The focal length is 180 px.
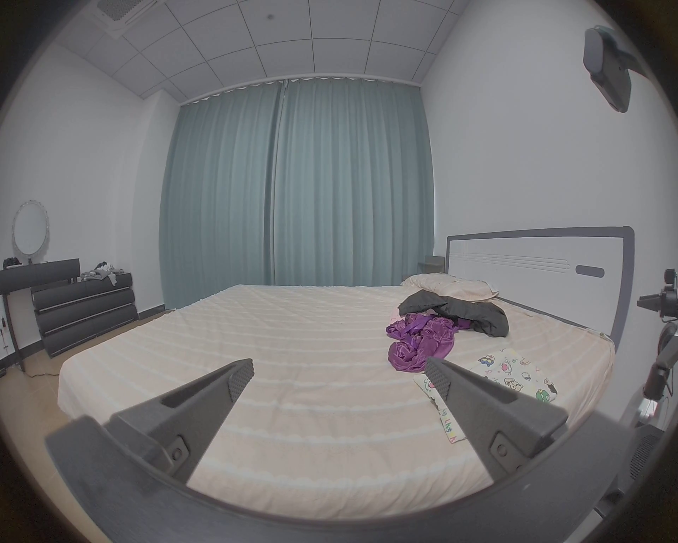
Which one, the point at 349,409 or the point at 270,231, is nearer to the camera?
the point at 349,409

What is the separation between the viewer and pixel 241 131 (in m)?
1.636

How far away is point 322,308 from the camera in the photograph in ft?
3.147

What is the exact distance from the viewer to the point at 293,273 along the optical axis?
1.831 m

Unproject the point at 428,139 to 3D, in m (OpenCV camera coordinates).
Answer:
(1.066, -1.559, 1.728)

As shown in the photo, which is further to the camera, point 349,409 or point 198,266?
point 198,266

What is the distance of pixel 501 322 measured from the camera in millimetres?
545

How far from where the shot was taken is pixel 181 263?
1768 millimetres

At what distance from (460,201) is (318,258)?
1440 mm

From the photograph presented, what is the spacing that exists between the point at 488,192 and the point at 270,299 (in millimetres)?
1697

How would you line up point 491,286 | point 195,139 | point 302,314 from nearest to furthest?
point 302,314 < point 491,286 < point 195,139

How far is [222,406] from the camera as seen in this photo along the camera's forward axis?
6.2cm

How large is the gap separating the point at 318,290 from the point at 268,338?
78.7 cm

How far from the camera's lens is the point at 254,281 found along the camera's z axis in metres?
1.811

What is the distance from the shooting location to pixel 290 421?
0.900 feet

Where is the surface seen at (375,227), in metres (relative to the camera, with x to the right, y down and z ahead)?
(0.373, -0.443, 1.808)

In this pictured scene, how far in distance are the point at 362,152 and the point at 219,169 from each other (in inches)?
62.47

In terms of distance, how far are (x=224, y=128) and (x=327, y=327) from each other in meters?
2.514

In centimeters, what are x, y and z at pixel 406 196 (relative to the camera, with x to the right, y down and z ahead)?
(73.3, -80.8, 182.4)

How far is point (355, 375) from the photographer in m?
0.430

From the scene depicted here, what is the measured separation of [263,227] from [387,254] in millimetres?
1292

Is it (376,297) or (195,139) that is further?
(195,139)

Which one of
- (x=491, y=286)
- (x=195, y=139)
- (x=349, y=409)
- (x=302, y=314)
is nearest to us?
(x=349, y=409)
